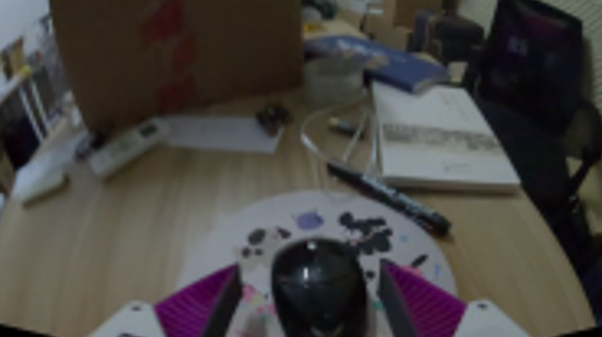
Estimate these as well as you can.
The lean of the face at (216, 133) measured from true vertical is 89°.
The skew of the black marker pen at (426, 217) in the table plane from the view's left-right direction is 44°.
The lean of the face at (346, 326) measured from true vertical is 29°.
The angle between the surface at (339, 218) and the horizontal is 2°.
